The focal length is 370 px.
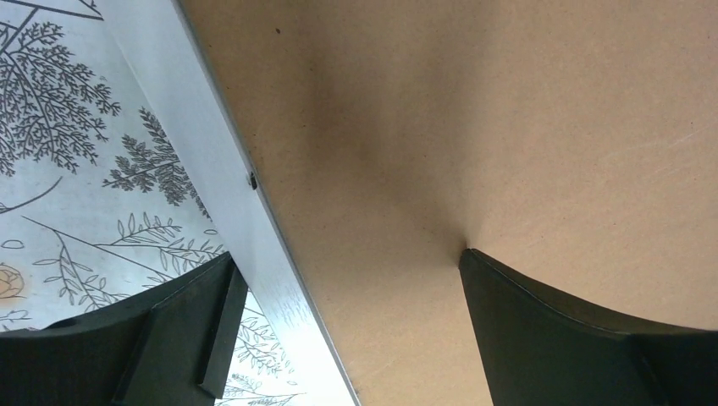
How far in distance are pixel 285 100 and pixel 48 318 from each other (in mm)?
139

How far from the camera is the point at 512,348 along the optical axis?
3.90 inches

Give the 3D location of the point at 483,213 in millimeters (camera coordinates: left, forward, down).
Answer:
(-53, 155, 3)

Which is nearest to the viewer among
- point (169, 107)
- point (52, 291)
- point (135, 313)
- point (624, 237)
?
point (135, 313)

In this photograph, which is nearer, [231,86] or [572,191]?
[231,86]

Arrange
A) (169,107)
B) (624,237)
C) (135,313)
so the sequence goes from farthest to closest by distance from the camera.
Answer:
(624,237) → (169,107) → (135,313)

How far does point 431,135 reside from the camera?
13.5 centimetres

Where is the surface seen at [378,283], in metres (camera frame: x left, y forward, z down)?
(-0.008, 0.162, 0.034)

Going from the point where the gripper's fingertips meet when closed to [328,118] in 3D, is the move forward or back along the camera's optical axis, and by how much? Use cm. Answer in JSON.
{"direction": "back", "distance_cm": 2.3}

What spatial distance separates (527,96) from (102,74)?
5.83 inches

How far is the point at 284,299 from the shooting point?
0.510 feet

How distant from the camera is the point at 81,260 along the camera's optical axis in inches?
5.68

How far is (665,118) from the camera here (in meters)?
0.151

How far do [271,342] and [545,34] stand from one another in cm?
17.7

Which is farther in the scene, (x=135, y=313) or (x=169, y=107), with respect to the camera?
(x=169, y=107)

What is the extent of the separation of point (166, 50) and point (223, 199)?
0.050m

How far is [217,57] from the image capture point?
11.2cm

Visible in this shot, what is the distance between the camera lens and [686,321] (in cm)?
21.7

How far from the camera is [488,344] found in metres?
0.116

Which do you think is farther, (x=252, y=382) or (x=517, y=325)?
(x=252, y=382)

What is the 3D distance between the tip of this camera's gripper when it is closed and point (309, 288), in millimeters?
26

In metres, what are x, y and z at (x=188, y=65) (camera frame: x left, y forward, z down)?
(0.053, 0.111, -0.044)

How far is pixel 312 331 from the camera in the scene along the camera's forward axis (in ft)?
0.548

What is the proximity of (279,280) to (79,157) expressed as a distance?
0.279ft

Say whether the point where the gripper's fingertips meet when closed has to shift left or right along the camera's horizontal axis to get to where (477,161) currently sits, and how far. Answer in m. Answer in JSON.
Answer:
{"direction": "right", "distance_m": 0.048}

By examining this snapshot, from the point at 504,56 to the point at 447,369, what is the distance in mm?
157

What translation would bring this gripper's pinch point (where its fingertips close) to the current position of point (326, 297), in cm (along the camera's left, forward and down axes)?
(1.3, 1.1, 2.1)
